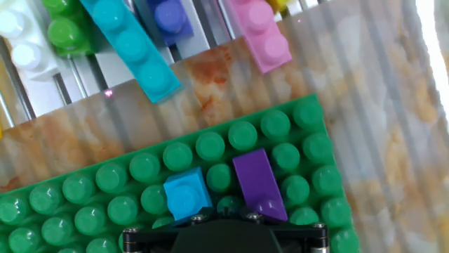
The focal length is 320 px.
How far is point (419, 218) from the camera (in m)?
0.347
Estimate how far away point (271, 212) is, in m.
0.264
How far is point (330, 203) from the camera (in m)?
0.302
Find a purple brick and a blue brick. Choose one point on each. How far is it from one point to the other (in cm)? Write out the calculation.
Purple brick: pixel (251, 164), depth ≈ 28.7 cm
Blue brick: pixel (184, 185), depth ≈ 26.4 cm
Gap in the image plane ≈ 5.9 cm
Depth gap = 28.7 - 26.4 = 2.3 cm
Straight-line distance = sqrt(gap in the image plane^2 + depth gap^2) = sqrt(5.9^2 + 2.3^2) = 6.3 cm
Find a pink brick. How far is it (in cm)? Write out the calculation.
Position in the image: (267, 42)
Opposite edges: (244, 38), (275, 23)
Size in the image = sqrt((275 - 244)^2 + (38 - 23)^2) = 34 px
Physical size ≈ 3.2 cm
Depth = focal length * physical size / size in the image = 320 * 3.2 / 34 = 30.1 cm
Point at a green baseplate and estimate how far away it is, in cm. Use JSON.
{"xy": [67, 214], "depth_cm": 30.3}
